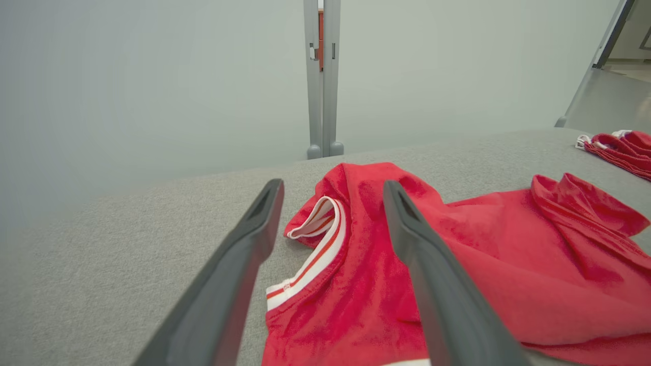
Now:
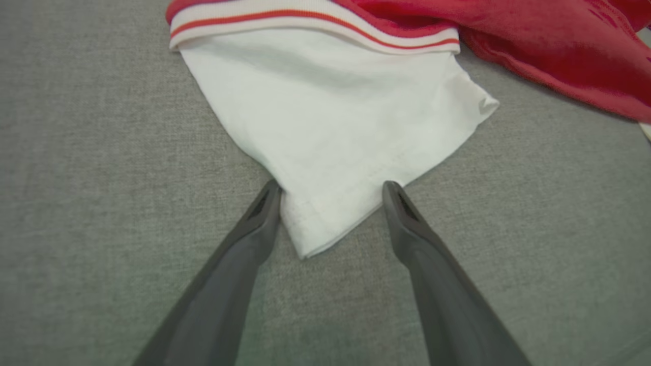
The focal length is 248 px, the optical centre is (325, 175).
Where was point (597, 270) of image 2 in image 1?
out of view
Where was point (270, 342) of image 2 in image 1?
out of view
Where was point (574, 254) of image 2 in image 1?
out of view
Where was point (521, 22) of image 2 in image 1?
[544, 336]
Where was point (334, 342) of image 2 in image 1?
out of view
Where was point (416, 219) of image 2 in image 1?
on the gripper
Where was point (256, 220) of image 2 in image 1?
on the gripper
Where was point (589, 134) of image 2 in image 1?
out of view
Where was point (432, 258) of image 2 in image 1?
on the gripper
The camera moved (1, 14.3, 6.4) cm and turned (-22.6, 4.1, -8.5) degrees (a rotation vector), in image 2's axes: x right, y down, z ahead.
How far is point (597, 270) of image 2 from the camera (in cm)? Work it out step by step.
In image 1: out of view, so can't triangulate
Depth ~ 11.6 cm
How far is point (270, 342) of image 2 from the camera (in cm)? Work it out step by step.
In image 1: out of view, so can't triangulate
Depth ~ 8.0 cm
